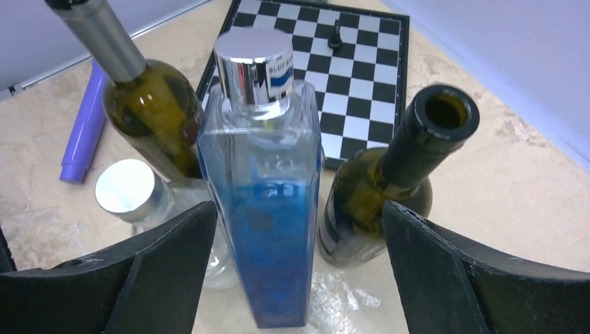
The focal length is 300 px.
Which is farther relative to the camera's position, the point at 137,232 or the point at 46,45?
the point at 46,45

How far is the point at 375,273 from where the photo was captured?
1.247ft

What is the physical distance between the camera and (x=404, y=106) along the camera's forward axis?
455mm

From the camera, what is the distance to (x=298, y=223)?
174 mm

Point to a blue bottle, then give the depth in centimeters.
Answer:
(268, 229), 17.7 centimeters

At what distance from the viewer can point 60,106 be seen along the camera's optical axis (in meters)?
0.471

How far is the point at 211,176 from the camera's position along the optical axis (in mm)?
150

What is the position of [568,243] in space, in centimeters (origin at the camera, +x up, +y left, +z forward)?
(-9.7, -35.9, 40.0)

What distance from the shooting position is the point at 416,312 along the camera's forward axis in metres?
0.086

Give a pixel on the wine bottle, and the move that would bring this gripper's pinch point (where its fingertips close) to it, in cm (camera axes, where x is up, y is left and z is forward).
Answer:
(379, 184), offset (1.8, -5.2, 4.4)

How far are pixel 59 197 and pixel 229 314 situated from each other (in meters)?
0.287

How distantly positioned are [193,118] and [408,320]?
0.773 ft

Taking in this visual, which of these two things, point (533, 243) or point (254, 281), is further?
point (533, 243)

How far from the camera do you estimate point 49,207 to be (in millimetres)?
407

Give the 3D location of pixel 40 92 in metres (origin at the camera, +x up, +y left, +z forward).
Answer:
(0.127, 0.419, 0.481)

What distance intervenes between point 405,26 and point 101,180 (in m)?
0.528

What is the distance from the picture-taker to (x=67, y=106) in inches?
18.55

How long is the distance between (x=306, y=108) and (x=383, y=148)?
8.9 centimetres

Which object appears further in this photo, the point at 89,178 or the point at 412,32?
the point at 412,32
